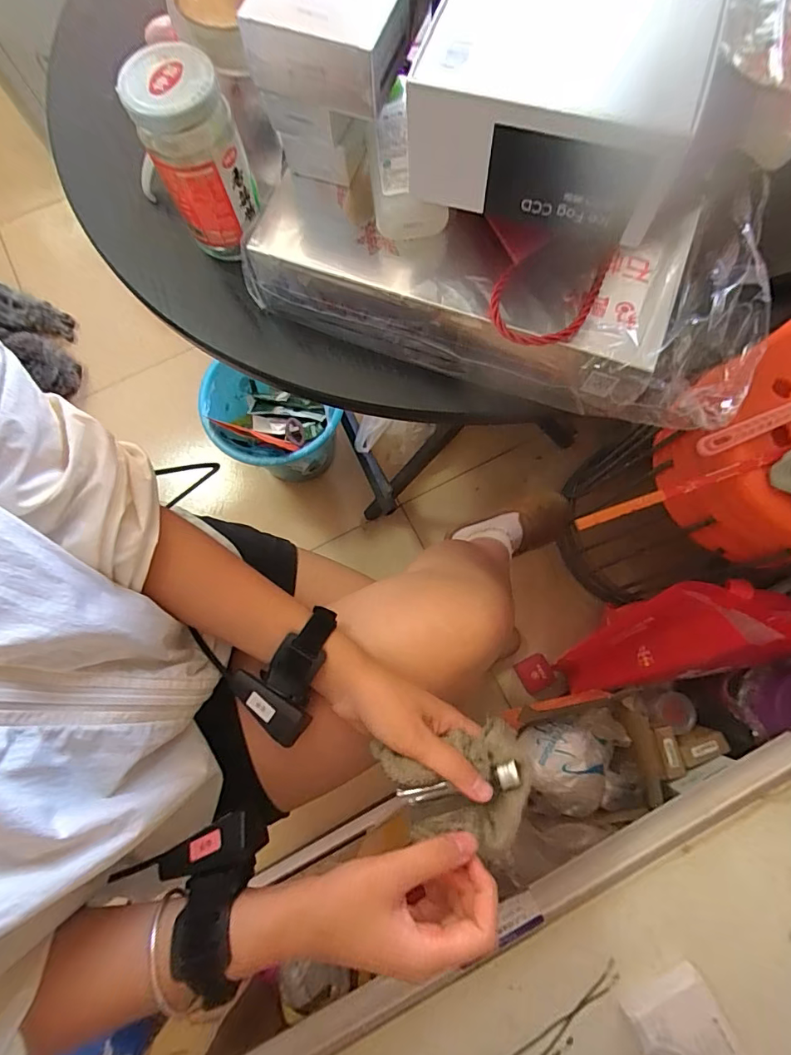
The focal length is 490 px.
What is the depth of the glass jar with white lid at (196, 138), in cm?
33.4
